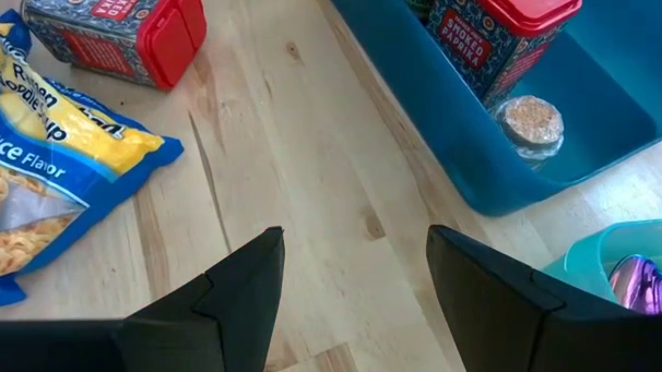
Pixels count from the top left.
The range from the camera to the spot at (319, 342) is 182mm.
Relative to the camera, the spot at (538, 181) sits at a depth of 159mm.
The range from the camera to the spot at (165, 287) is 188mm.
Going straight from the spot at (538, 181) to the spot at (393, 139) covers 99mm.
As the crow flies, the spot at (165, 287) to the spot at (318, 32) is 210mm.
Along the camera's viewing axis, the spot at (274, 154) is 227mm out.
The vector from the spot at (274, 154) to the spot at (319, 342) has a length of 114mm.
The spot at (393, 139) appears at a camera distance of 238mm.
